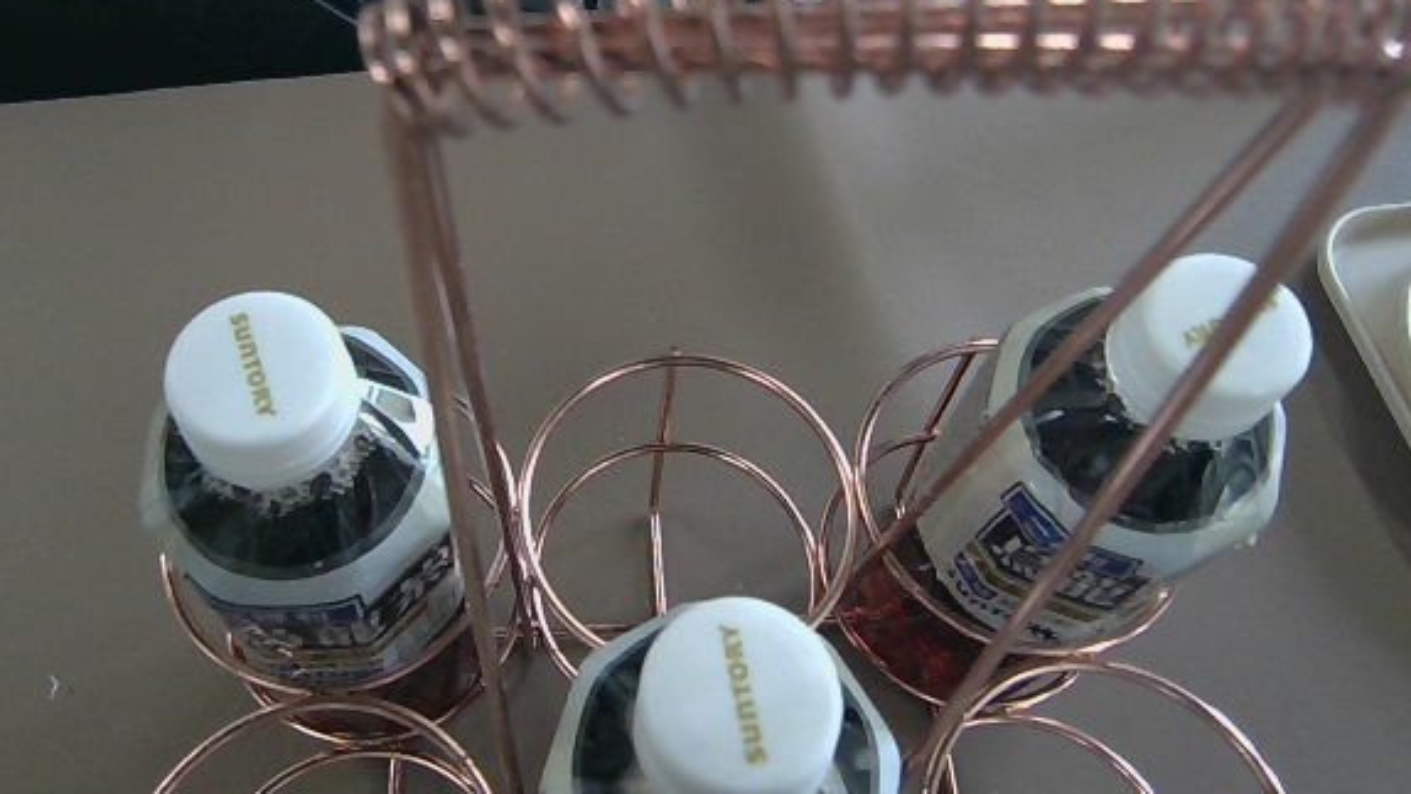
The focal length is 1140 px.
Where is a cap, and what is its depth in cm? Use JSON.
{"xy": [261, 377], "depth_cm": 18.9}
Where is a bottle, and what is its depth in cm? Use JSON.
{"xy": [719, 775], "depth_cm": 16.1}
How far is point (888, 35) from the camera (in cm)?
9.5
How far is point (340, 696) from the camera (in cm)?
26.2
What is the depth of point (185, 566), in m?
0.214
